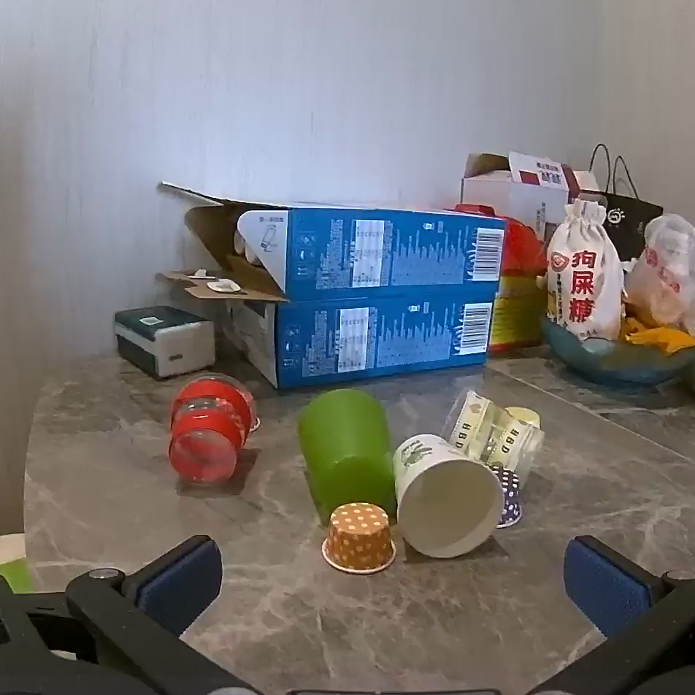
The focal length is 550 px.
1. Sweeping the white paper cup at column 450, row 496 closer to the green cup at column 344, row 440: fingers go on which side of the white paper cup at column 450, row 496, left or right, in the camera view?
right
2. Numbering them 1 and 2 from the right in this photo, which gets number 1, the white paper cup at column 450, row 496 or the green cup at column 344, row 440?
the white paper cup
